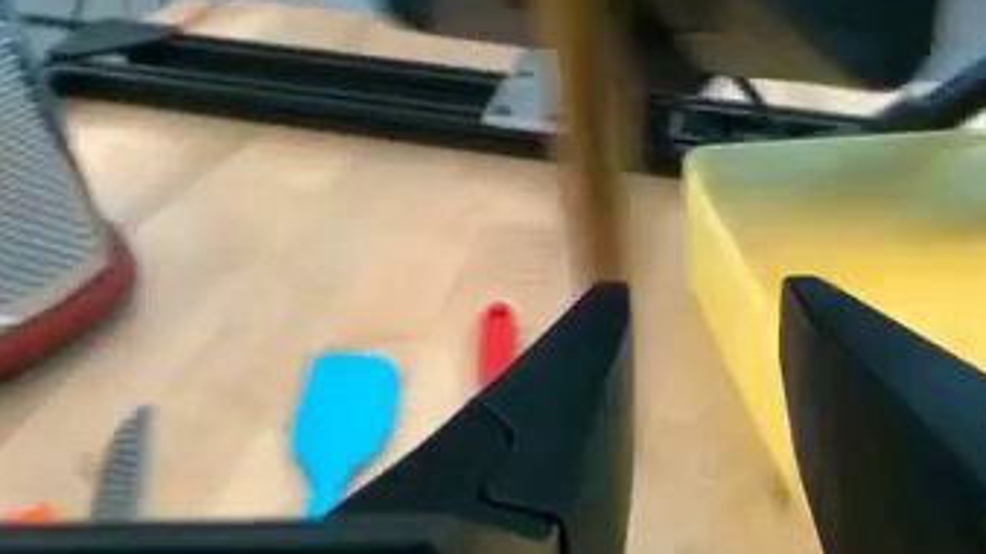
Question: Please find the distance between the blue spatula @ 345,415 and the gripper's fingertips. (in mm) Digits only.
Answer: 313

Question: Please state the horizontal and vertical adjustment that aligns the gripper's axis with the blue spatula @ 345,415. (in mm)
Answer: 119 to the left, then 179 down

